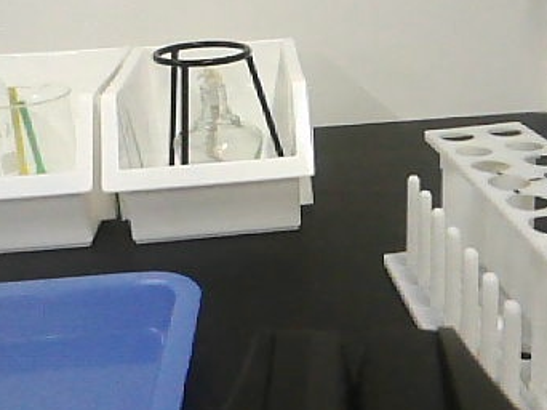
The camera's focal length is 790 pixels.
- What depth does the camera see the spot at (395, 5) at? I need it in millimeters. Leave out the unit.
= 837
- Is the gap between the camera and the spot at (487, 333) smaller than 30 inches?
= yes
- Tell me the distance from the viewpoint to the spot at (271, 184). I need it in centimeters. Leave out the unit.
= 60.8
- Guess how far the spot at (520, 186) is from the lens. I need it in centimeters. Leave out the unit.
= 44.1
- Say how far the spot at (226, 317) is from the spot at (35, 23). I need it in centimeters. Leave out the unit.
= 46.6
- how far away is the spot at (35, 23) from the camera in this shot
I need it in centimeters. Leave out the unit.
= 84.3
